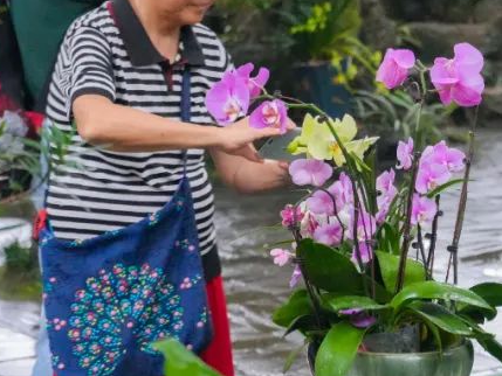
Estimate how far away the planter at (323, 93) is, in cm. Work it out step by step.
Edge pixels: (294, 94), (351, 94)
Physical span ≈ 28.9 cm
Span in pixels = 351 - 294 = 57 px
Focal length ≈ 1740 px
Depth = focal length * physical span / span in pixels = 1740 * 28.9 / 57 = 882.2 cm
